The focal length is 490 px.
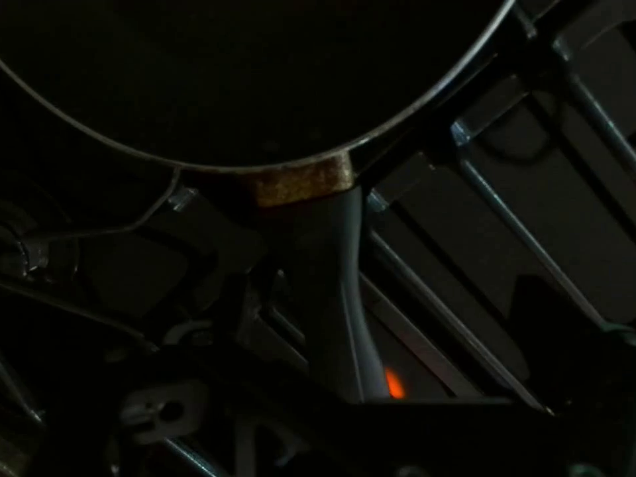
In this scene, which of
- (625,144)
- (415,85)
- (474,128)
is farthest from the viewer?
(474,128)

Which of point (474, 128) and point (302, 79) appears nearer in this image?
point (302, 79)

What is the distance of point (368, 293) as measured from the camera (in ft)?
0.97

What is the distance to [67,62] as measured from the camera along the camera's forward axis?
173 mm

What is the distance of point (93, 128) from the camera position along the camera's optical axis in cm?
16.7

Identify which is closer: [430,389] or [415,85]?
[415,85]

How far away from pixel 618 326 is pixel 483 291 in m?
0.08

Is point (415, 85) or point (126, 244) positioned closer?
point (415, 85)

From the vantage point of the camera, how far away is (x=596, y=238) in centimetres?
29.0

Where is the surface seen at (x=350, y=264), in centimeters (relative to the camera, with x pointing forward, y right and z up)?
(18.6, 1.2, -1.0)

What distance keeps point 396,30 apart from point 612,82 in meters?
0.14

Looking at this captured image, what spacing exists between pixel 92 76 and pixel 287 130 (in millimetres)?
75

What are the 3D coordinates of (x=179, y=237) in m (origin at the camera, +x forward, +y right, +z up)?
(0.296, -0.086, 0.001)

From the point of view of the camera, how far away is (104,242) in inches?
11.77

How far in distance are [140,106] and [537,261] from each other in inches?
9.35

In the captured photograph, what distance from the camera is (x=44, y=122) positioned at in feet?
0.86

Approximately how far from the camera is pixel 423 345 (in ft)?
1.02

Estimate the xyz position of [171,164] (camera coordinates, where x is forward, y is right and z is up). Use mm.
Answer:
(171, -52, 26)

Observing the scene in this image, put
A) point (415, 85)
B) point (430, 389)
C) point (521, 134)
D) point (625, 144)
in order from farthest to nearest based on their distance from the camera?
point (430, 389) > point (521, 134) > point (625, 144) > point (415, 85)

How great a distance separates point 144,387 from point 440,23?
0.473 feet

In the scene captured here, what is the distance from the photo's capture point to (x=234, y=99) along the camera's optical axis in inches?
7.26

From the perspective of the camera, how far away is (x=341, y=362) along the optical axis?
0.19 meters

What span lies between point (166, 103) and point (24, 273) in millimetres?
167
